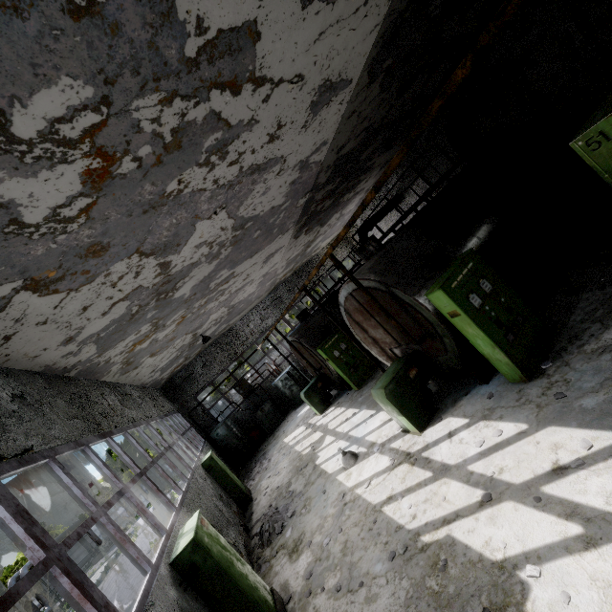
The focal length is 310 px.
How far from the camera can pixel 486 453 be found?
5.23 metres

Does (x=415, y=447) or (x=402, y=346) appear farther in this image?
(x=402, y=346)

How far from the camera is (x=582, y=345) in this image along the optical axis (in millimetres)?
5496

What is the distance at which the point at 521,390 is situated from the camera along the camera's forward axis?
5766 millimetres

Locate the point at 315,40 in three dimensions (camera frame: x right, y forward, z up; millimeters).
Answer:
(146, 4906, 4255)

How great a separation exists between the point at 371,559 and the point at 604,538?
350cm

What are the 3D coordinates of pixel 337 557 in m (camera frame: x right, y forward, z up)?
(0.61, 6.00, -4.93)

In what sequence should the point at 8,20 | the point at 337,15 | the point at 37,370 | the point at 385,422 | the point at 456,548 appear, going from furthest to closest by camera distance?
the point at 385,422
the point at 37,370
the point at 337,15
the point at 456,548
the point at 8,20

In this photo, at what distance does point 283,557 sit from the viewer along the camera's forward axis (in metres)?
7.42

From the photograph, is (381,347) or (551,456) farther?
(381,347)

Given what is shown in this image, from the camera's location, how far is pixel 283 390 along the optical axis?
64.2 feet

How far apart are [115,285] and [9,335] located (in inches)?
69.6

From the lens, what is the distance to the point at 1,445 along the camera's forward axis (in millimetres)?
3900

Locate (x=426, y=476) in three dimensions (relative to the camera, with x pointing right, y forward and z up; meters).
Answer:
(2.32, 5.87, -3.27)

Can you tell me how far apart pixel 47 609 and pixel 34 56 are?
1632 inches

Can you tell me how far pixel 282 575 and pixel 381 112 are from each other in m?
13.1

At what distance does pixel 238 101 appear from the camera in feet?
15.4

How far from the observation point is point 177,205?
5574 millimetres

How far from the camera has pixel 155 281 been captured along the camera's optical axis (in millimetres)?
7293

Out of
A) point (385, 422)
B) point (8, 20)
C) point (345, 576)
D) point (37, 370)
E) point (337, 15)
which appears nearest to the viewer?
point (8, 20)

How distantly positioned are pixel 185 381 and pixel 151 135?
18145mm

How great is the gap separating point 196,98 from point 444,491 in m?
7.18

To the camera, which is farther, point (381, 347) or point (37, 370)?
point (381, 347)
